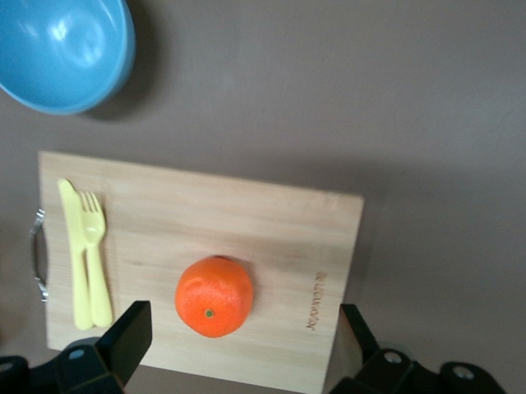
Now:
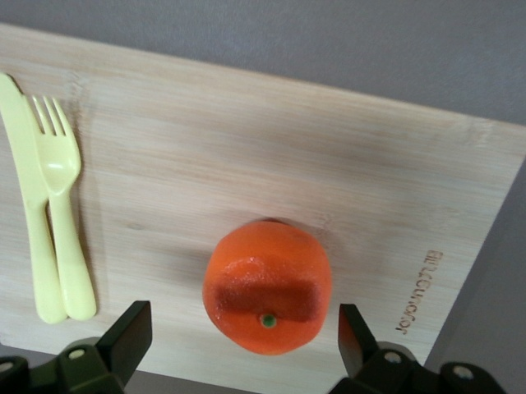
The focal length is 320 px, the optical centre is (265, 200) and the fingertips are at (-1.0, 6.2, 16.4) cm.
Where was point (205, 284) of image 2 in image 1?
[175, 295]
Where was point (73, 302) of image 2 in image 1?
[98, 315]
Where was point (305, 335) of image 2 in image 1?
[233, 323]
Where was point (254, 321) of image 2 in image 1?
[201, 314]
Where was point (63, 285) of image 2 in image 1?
[92, 303]
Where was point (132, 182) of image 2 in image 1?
[135, 237]
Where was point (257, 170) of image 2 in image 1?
[208, 227]
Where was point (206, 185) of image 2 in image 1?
[178, 237]
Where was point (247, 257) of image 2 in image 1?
[197, 277]
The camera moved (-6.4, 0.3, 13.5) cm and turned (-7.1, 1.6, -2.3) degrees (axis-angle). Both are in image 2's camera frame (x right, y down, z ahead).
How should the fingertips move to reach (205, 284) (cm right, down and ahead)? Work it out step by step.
In image 1: (175, 295)
Lens distortion: small
Without the rotation = (175, 295) rotated by (7.1, -1.6, 2.3) degrees = (165, 250)
Shift in x = 165 - 205 = -40 px
Pixels from centre = 165 - 265 = -100 px
Depth = (focal length * move right - pixels from centre * move ahead) / shift = (320 * (-6.4) - (-100) * 13.5) / (-40) = (-2048 - (-1350)) / (-40) = -698 / (-40) = 17.4 cm
Right of the camera = (x - centre x) * depth / focal length = (205 - 265) * 17.4 / 320 = -3.3 cm
Down from the camera = (y - centre y) * depth / focal length = (284 - 200) * 17.4 / 320 = 4.6 cm
Offset = (right, down, depth) - fingertips = (-3.3, 4.6, 17.4) - (-1.0, 6.2, 16.4) = (-2.3, -1.6, 1.0) cm
Would the fingertips close on that exact spot? maybe
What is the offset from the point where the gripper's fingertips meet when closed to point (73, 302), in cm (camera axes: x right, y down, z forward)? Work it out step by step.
In image 1: (98, 315)
Lens distortion: small
Without the rotation = (98, 315) rotated by (7.1, -1.6, 2.3) degrees = (89, 267)
Shift in y = 267 - 302 = -35 px
Pixels from centre = 267 - 200 = 67 px
Depth = (focal length * move down - pixels from centre * move ahead) / shift = (320 * 0.3 - 67 * 13.5) / (-35) = (96 - 904.5) / (-35) = -808.5 / (-35) = 23.1 cm
Right of the camera ≈ -14.0 cm
Down from the camera ≈ 7.5 cm
Offset = (right, down, depth) - fingertips = (-14.0, 7.5, 23.1) - (-1.0, 6.2, 16.4) = (-13.0, 1.3, 6.7) cm
Would the fingertips close on that exact spot? no
